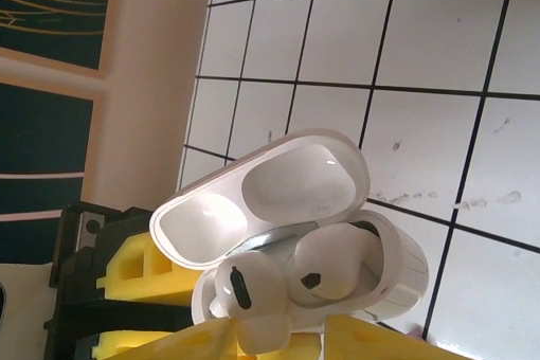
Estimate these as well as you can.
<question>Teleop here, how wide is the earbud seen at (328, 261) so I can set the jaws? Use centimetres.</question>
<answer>Best guess: 2.5 centimetres.</answer>
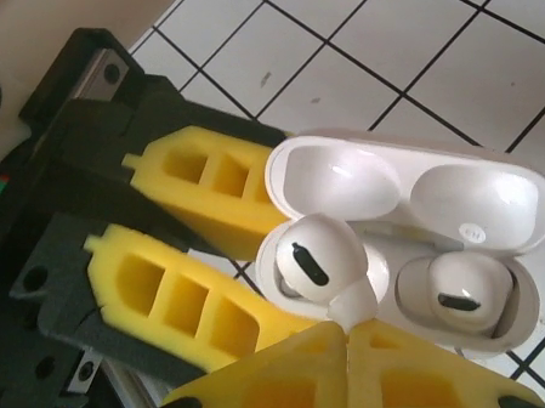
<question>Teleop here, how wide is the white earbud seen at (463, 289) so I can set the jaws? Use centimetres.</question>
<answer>Best guess: 1.4 centimetres.</answer>
